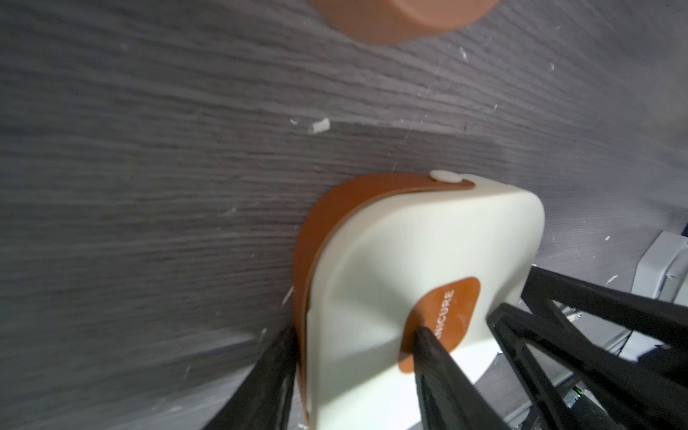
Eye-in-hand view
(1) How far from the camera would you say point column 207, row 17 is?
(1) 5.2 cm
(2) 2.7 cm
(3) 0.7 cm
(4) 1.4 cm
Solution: 1
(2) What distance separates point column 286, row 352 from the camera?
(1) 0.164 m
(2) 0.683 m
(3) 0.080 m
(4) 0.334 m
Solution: 3
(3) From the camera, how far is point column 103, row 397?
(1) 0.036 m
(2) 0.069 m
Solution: 2
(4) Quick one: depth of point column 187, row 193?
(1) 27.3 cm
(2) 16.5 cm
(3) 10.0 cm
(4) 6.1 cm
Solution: 4
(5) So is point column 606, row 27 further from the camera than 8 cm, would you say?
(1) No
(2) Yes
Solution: 2
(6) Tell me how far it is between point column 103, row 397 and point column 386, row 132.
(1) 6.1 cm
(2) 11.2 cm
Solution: 2
